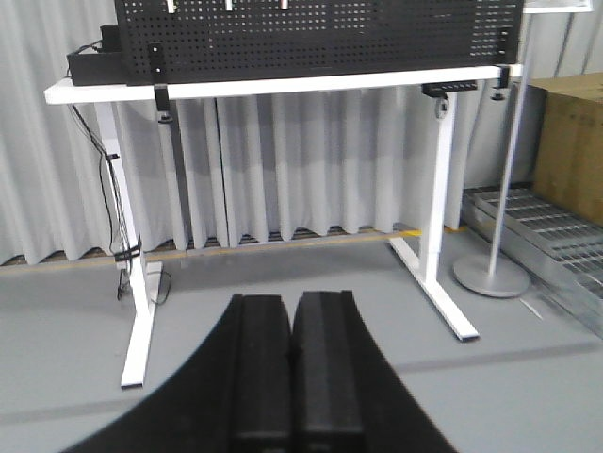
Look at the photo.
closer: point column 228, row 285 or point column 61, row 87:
Point column 61, row 87
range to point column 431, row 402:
1.3 m
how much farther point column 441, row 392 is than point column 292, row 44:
0.2 m
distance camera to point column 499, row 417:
1.2 m
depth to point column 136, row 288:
1.5 m
